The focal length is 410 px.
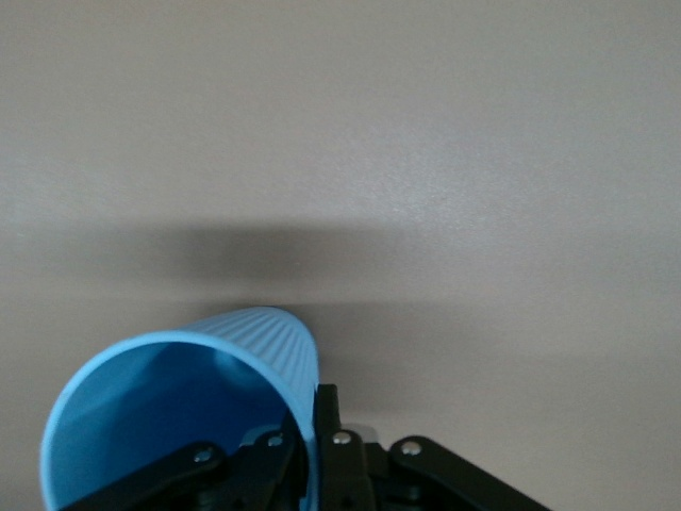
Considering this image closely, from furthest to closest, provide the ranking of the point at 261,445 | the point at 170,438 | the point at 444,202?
the point at 444,202 → the point at 170,438 → the point at 261,445

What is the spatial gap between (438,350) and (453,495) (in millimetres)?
134

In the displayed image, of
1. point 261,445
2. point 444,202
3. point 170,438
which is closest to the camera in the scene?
point 261,445

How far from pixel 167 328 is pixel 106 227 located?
6.3 cm

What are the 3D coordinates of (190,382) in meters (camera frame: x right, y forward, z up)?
(-0.071, 0.192, -0.059)

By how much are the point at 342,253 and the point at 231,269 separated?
0.197 ft

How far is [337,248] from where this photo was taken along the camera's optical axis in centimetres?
21.8

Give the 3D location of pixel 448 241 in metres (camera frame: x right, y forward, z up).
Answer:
(0.055, 0.217, 0.008)

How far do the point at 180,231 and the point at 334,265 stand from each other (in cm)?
8.4

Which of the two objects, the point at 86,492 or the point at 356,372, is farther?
the point at 356,372

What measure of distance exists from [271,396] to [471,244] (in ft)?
0.44

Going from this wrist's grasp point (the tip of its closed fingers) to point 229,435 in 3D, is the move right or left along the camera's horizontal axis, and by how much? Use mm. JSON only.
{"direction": "left", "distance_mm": 44}

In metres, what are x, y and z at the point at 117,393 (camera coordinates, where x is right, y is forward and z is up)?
(-0.082, 0.148, -0.049)

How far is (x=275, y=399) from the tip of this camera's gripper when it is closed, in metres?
0.06

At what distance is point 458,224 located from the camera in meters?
0.22

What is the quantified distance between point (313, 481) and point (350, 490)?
3.6 centimetres

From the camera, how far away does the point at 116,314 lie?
0.735 feet

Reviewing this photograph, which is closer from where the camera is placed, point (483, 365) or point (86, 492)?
point (86, 492)

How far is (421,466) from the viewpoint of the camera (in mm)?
102

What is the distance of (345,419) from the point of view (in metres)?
0.23

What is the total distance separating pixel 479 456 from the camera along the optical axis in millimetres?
229

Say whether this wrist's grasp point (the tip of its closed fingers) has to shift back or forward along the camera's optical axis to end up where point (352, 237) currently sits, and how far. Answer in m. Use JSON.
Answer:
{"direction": "forward", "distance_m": 0.054}

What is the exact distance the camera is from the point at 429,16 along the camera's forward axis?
206 millimetres

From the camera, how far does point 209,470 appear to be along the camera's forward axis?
10.6cm

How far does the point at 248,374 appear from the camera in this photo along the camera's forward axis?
21.7cm

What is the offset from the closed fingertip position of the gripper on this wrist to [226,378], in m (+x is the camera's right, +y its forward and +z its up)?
(-0.050, 0.050, -0.003)

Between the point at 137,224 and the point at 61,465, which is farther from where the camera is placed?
the point at 137,224
